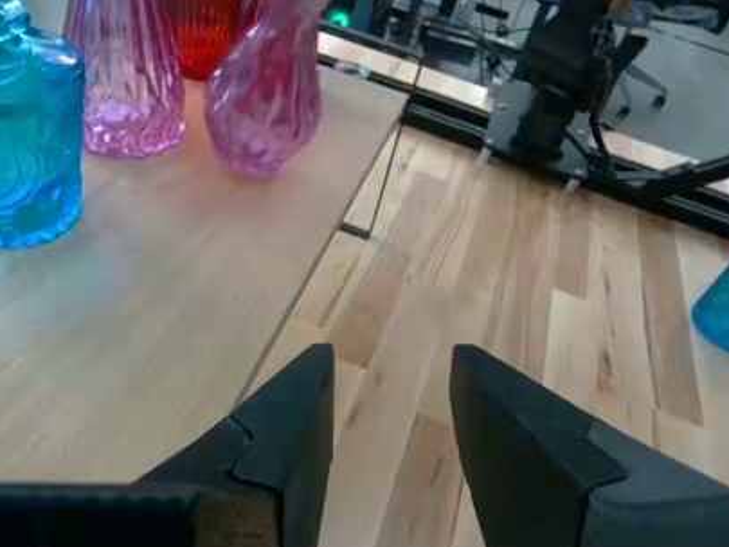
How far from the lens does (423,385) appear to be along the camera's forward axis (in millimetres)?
439

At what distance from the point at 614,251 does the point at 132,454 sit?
1.807 feet

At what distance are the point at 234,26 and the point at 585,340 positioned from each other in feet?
1.245

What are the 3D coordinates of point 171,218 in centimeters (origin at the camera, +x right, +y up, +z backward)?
(-9.8, 2.8, -29.4)

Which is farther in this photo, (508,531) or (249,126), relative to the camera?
(249,126)

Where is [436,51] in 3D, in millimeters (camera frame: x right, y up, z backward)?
(337, 1048, -2744)

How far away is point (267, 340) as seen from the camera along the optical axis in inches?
9.92

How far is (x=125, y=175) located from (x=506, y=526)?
11.27 inches

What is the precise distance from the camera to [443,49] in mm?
2741

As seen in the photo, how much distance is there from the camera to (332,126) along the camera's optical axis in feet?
1.291

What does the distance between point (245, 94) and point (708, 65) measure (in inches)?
180.87

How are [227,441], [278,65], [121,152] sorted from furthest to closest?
[121,152] → [278,65] → [227,441]

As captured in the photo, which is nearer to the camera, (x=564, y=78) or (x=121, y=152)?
(x=121, y=152)

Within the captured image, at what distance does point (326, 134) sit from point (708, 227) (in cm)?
52.8

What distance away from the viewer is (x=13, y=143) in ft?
0.723

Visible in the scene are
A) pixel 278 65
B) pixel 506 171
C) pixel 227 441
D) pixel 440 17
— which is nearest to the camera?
pixel 227 441

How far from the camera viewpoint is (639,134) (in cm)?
291.4

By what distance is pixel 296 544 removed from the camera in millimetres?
69

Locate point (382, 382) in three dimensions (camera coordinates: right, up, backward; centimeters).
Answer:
(1.3, -8.0, -43.3)

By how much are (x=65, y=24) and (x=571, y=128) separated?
0.601m

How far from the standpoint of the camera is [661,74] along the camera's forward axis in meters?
3.628

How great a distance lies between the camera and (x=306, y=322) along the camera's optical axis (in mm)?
458

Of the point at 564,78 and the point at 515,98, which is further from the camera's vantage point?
the point at 515,98
